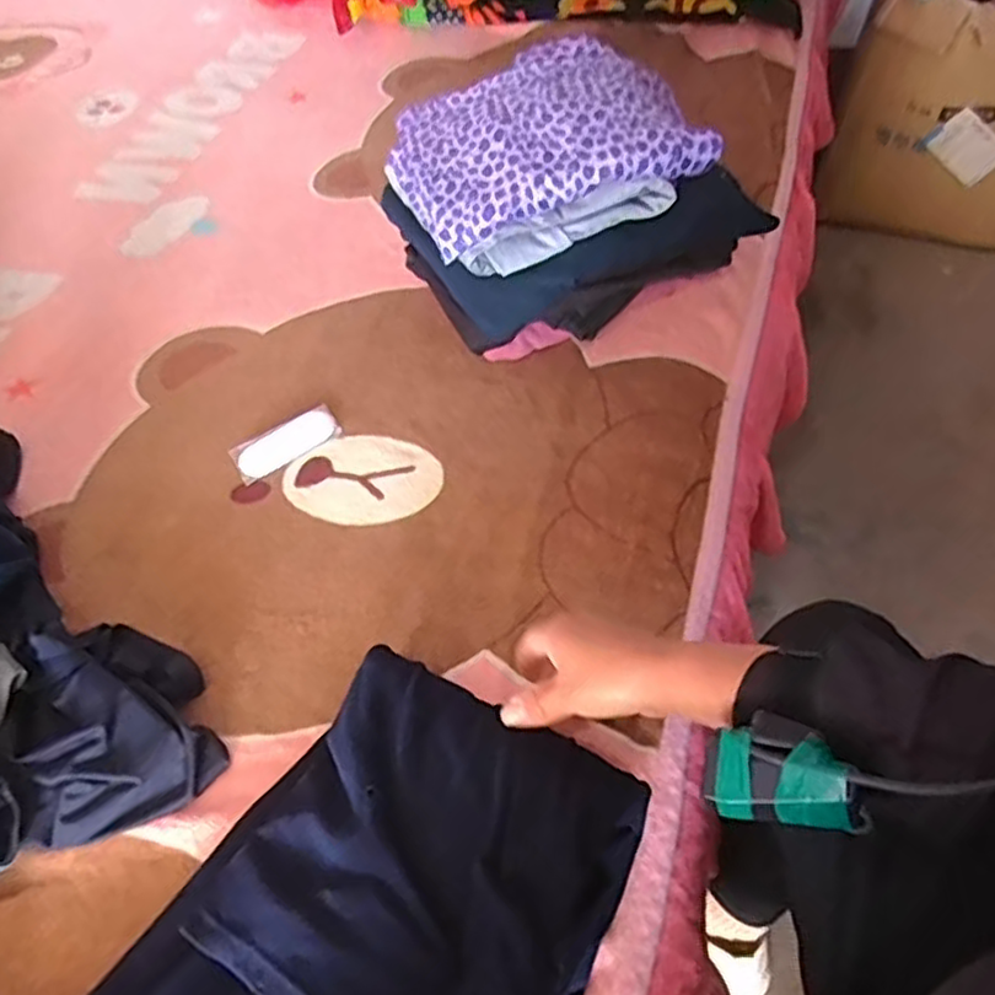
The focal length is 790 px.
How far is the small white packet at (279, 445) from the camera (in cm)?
74.1
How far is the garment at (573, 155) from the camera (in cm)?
72.6
